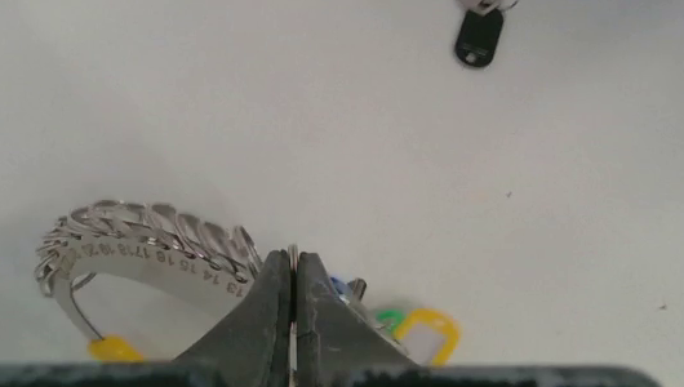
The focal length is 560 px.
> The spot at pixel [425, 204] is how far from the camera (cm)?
26.8
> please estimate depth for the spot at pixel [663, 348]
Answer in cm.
26.1
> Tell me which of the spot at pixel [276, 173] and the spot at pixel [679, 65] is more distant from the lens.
spot at pixel [679, 65]
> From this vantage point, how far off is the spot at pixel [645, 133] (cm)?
31.0
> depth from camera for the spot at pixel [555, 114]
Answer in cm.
30.4
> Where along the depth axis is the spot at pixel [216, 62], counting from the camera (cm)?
27.9
